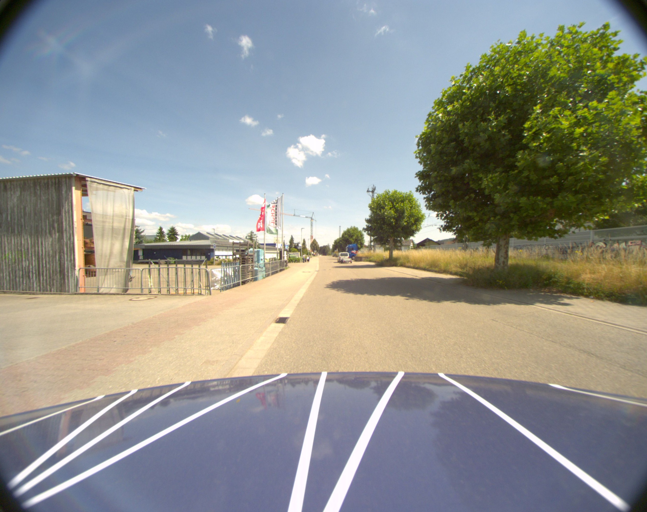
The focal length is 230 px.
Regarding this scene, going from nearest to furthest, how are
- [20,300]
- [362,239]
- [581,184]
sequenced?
[581,184]
[20,300]
[362,239]

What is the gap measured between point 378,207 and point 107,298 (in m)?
23.8

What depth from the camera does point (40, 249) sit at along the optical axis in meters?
9.57

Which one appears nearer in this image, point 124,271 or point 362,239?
point 124,271

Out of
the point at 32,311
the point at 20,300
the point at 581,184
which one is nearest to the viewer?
the point at 581,184

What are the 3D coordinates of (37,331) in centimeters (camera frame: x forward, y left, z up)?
(511, 645, -165)

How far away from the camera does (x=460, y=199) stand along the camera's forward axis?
10.3m

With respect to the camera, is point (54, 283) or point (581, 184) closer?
point (581, 184)

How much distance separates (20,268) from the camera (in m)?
9.76

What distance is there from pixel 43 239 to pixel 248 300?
9.38 m

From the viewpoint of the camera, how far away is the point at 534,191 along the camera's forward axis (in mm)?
8024

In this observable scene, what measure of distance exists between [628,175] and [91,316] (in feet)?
48.9

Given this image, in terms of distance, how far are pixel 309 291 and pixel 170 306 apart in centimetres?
530

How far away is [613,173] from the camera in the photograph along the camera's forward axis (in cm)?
616

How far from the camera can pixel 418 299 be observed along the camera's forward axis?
8.65 metres

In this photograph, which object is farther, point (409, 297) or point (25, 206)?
point (25, 206)

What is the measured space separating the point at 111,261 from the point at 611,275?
18805 millimetres

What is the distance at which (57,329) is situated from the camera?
520 cm

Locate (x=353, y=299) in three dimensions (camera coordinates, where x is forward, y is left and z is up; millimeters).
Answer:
(8565, -1099, -1533)

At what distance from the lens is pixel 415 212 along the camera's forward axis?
2565 cm

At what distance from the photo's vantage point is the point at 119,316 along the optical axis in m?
6.30

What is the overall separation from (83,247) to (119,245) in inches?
45.2

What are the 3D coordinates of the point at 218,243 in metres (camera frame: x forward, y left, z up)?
(47.64, 22.38, 3.22)
